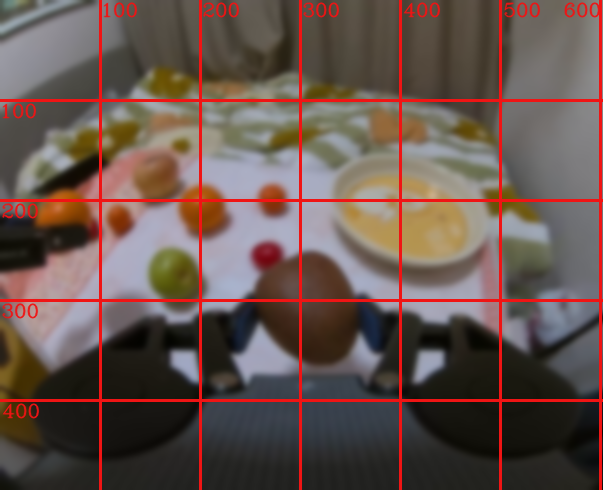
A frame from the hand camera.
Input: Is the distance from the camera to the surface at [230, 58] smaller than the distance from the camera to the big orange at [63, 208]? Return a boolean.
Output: false
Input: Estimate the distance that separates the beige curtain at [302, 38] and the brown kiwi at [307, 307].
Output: 1498mm
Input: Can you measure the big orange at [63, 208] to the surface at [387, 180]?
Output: 387mm
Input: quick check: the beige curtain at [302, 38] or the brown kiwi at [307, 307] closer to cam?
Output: the brown kiwi
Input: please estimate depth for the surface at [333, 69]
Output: 1345mm
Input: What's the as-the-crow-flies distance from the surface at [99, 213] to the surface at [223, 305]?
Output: 298mm
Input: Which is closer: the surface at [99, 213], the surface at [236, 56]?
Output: the surface at [99, 213]
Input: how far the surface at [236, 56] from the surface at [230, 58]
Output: 35mm
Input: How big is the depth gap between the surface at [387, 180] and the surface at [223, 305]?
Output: 126mm
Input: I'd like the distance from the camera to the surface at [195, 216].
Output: 312mm
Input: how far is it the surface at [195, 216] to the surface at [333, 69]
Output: 1375mm
